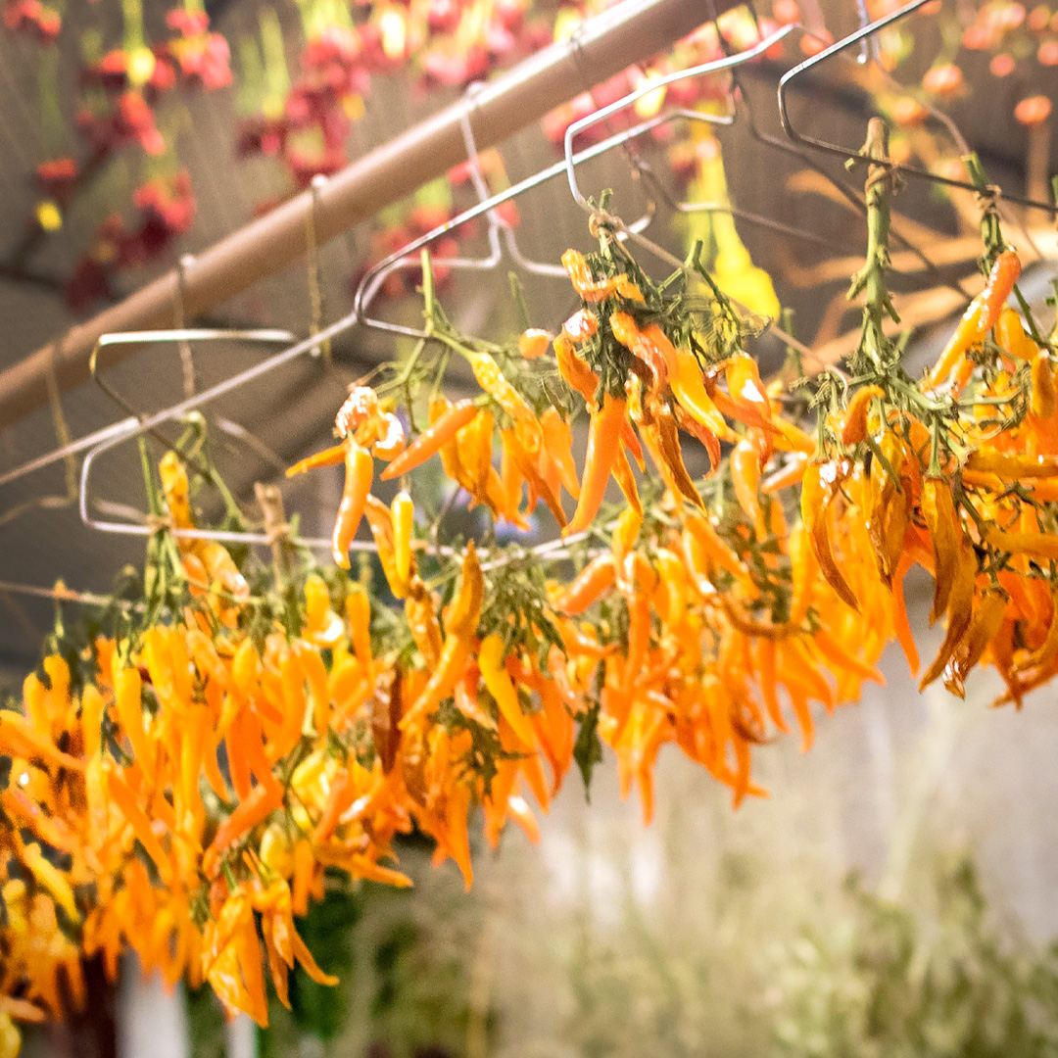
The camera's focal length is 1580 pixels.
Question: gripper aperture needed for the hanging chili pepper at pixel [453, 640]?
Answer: 1.6 centimeters.

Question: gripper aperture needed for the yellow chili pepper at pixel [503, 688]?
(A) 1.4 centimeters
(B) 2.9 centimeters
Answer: A

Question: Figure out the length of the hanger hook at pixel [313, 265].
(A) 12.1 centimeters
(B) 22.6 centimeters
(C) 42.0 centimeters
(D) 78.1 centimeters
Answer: A

